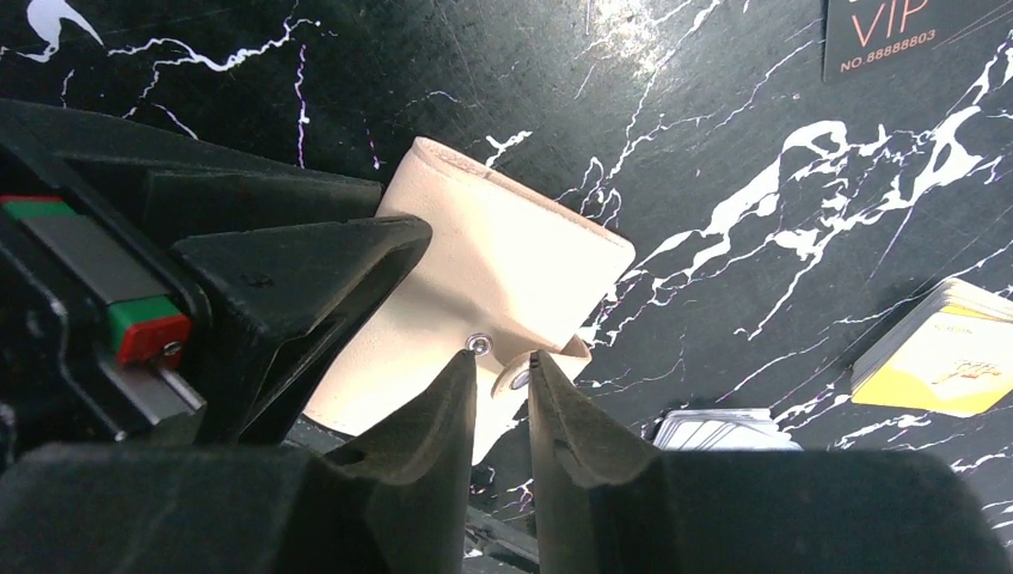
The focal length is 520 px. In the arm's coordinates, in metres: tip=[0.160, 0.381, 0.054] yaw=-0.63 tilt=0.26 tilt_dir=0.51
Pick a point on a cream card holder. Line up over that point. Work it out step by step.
Cream card holder: at (519, 269)
Spot straight below the gripper: (493, 316)
Offset right in the picture ≈ 0.008 m
Offset up in the picture ≈ 0.016 m
Picture right, in the arm's axes = (cos(yaw), sin(yaw)) = (cos(-0.63), sin(-0.63)) = (0.808, -0.589)
Picture up, in the arm's axes = (-sin(yaw), cos(yaw)) = (0.589, 0.808)
Move = offset right * picture right + offset up * picture up = 0.008 * (0.808, -0.589) + 0.016 * (0.589, 0.808) = (0.016, 0.008) m
Goal = tip + move = (0.160, 0.381) + (0.016, 0.008) = (0.176, 0.389) m
Distance to move = sqrt(0.016^2 + 0.008^2) = 0.018 m
Lined up to begin with (within 0.02 m)? 0.018 < 0.02, so yes
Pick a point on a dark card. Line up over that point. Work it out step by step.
Dark card: at (880, 30)
Spot straight below the gripper: (493, 316)
Offset right in the picture ≈ 0.110 m
Offset up in the picture ≈ 0.079 m
Picture right, in the arm's axes = (cos(yaw), sin(yaw)) = (cos(-0.63), sin(-0.63)) = (0.808, -0.589)
Picture up, in the arm's axes = (-sin(yaw), cos(yaw)) = (0.589, 0.808)
Move = offset right * picture right + offset up * picture up = 0.110 * (0.808, -0.589) + 0.079 * (0.589, 0.808) = (0.135, -0.001) m
Goal = tip + move = (0.160, 0.381) + (0.135, -0.001) = (0.295, 0.380) m
Distance to move = sqrt(0.135^2 + (-0.001)^2) = 0.135 m
Lined up to begin with (within 0.02 m)? 0.135 >= 0.02, so no
